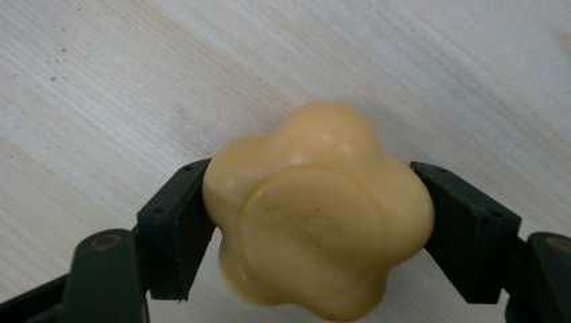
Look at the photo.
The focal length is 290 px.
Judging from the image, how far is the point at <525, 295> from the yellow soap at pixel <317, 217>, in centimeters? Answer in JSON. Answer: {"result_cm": 4.6}
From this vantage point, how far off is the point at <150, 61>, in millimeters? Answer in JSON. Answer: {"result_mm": 111}
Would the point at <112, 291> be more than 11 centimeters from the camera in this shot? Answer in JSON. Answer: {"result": false}
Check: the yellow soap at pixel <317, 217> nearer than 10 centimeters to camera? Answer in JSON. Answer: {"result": true}
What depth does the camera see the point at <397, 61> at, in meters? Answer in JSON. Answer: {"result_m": 0.103}
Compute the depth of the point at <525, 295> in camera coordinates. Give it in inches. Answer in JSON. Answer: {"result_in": 2.4}
